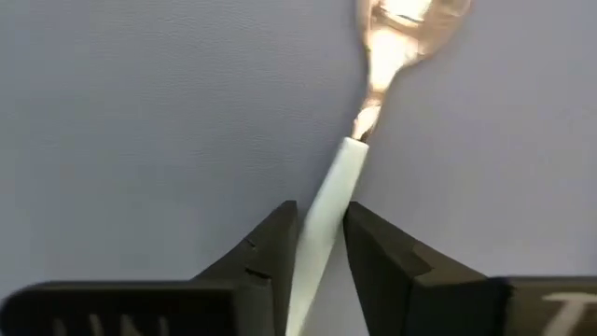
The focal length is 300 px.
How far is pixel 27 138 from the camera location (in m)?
0.085

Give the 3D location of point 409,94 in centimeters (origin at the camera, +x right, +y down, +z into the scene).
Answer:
(3.5, -2.3, 9.5)

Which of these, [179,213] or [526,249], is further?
[526,249]

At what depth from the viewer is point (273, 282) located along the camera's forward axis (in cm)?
6.0

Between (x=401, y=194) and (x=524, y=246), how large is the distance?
2.29 inches

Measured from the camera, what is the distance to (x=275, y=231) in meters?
0.080

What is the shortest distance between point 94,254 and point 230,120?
60 mm

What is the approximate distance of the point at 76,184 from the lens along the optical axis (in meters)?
0.090

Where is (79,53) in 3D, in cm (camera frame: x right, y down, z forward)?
(-5.9, -3.1, 8.1)

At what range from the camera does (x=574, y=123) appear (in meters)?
0.106

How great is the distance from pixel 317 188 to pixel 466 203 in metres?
0.055

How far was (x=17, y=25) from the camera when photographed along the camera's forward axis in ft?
0.256

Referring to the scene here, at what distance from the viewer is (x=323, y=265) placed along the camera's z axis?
100 millimetres

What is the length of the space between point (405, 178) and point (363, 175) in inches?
0.58

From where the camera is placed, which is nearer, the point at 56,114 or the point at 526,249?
the point at 56,114

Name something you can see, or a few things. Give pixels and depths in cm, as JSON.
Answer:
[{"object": "spoon", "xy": [344, 173], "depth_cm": 9.6}]

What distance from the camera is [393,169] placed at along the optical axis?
0.332ft
